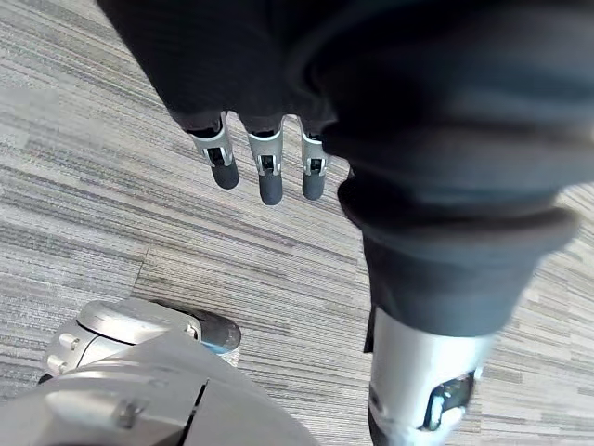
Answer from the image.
What's farther from the viewpoint: the point at (x=140, y=274) or the point at (x=283, y=82)? Answer: point at (x=140, y=274)
How far does the point at (x=421, y=318) sit from the point at (x=129, y=72)? (Unit: millimeters) Answer: 717
What's the straight distance from the point at (x=283, y=82) over to the point at (x=140, y=274)? (Unit: millimeters) Answer: 548
the depth at the point at (x=159, y=400)? (Unit: millimeters) Answer: 116
Looking at this photo, what's the depth of the point at (x=421, y=318)? (Unit: millimeters) Answer: 69
Is the point at (x=355, y=304) less than 300 mm away from where the picture was taken? Answer: no
From the camera, how far is the point at (x=129, y=72)? (Unit: millimeters) Answer: 564
